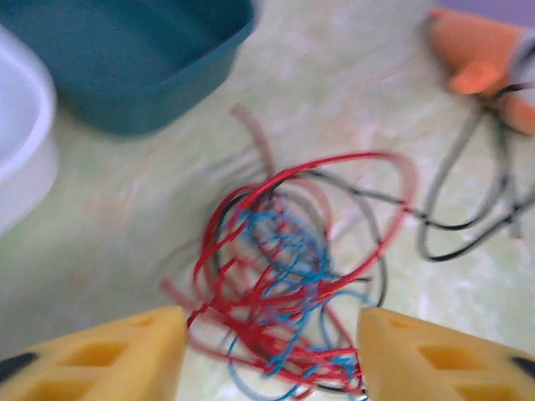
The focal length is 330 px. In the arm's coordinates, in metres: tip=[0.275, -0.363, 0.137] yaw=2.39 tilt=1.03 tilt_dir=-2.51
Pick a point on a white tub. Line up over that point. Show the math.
White tub: pixel (28, 154)
Going straight down, the gripper lands at: (212, 340)
Error right in the picture ≈ -0.100 m
Error up in the picture ≈ 0.068 m
Picture right, in the arm's axes = (cos(yaw), sin(yaw)) = (cos(2.39), sin(2.39)) = (-0.731, 0.683)
Picture up, in the arm's axes = (-sin(yaw), cos(yaw)) = (-0.683, -0.731)
Move = error right × picture right + error up × picture up = -0.100 × (-0.731, 0.683) + 0.068 × (-0.683, -0.731) = (0.027, -0.118) m
New position = tip + move = (0.275, -0.363) + (0.027, -0.118) = (0.302, -0.481) m
Length of the move = √(0.027² + (-0.118)²) = 0.121 m
Lined up before the move (within 0.02 m)? 0.121 ≥ 0.02, so no
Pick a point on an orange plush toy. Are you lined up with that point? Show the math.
Orange plush toy: pixel (489, 54)
Going straight down, the gripper lands at: (212, 340)
Error right in the picture ≈ 0.261 m
Error up in the picture ≈ 0.288 m
Picture right, in the arm's axes = (cos(yaw), sin(yaw)) = (cos(2.39), sin(2.39)) = (-0.731, 0.683)
Picture up, in the arm's axes = (-sin(yaw), cos(yaw)) = (-0.683, -0.731)
Move = error right × picture right + error up × picture up = 0.261 × (-0.731, 0.683) + 0.288 × (-0.683, -0.731) = (-0.387, -0.032) m
New position = tip + move = (0.275, -0.363) + (-0.387, -0.032) = (-0.112, -0.395) m
Length of the move = √((-0.387)² + (-0.032)²) = 0.388 m
Lined up (within 0.02 m)? 0.388 ≥ 0.02, so no
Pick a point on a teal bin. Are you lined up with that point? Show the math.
Teal bin: pixel (130, 63)
Going straight down, the gripper lands at: (212, 340)
Error right in the picture ≈ -0.087 m
Error up in the picture ≈ 0.205 m
Picture right, in the arm's axes = (cos(yaw), sin(yaw)) = (cos(2.39), sin(2.39)) = (-0.731, 0.683)
Picture up, in the arm's axes = (-sin(yaw), cos(yaw)) = (-0.683, -0.731)
Move = error right × picture right + error up × picture up = -0.087 × (-0.731, 0.683) + 0.205 × (-0.683, -0.731) = (-0.076, -0.209) m
New position = tip + move = (0.275, -0.363) + (-0.076, -0.209) = (0.199, -0.572) m
Length of the move = √((-0.076)² + (-0.209)²) = 0.222 m
Lined up (within 0.02 m)? 0.222 ≥ 0.02, so no
